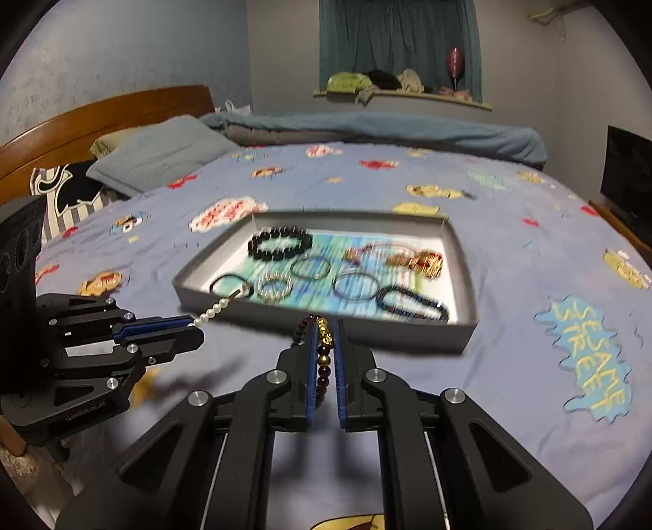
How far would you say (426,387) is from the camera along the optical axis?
155 millimetres

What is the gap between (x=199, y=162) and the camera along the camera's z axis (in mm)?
901

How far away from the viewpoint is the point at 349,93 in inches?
72.47

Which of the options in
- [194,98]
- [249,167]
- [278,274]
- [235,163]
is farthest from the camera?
[194,98]

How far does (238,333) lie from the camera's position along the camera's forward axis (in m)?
0.218

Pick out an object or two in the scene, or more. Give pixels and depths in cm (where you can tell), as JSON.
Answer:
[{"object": "pearl clip", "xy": [214, 312]}, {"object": "tray", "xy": [469, 326], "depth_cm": 15.8}, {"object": "pillow", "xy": [159, 157], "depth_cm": 78.5}]

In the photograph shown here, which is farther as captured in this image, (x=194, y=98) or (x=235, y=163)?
(x=194, y=98)

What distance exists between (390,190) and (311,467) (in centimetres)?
51.0

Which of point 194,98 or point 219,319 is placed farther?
point 194,98

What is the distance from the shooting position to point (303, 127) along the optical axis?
3.554 ft

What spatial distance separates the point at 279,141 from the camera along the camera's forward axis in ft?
3.664

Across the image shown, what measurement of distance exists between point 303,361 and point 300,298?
0.529 feet

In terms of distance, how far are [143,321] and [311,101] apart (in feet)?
7.995

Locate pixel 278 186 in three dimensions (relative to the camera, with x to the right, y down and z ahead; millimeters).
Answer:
(-107, -195, 583)

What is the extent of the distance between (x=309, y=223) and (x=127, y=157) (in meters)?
0.905

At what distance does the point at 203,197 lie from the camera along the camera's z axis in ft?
1.877

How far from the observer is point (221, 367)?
0.608 feet

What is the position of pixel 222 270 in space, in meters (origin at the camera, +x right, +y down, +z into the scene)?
(-0.131, 0.004, 0.309)
